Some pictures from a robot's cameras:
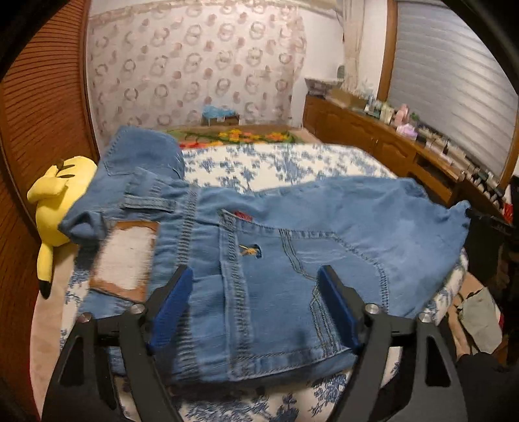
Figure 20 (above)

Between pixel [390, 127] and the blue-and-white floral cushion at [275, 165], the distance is 1514 mm.
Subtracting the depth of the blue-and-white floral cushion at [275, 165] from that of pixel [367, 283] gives -194 mm.
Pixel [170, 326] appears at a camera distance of 76 mm.
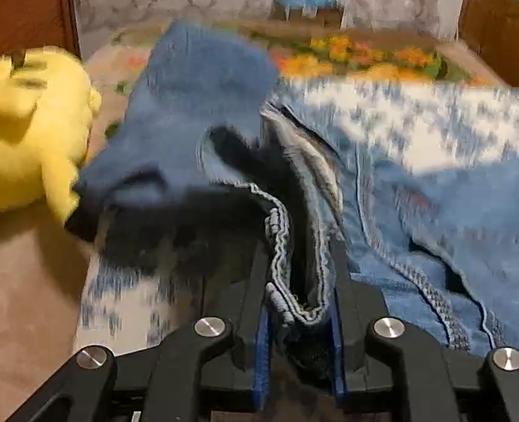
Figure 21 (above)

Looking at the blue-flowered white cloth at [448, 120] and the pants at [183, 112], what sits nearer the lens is the pants.
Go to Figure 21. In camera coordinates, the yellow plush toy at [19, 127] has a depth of 475 mm.
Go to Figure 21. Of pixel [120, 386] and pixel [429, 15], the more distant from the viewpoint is pixel [429, 15].
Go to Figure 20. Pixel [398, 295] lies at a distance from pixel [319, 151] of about 396 mm.
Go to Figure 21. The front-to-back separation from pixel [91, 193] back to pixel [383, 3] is 1627 mm.
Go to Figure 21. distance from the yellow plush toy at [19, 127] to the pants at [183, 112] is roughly 322 mm
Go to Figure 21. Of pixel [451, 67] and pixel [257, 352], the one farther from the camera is pixel [451, 67].
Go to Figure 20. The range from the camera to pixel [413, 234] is 247 mm.
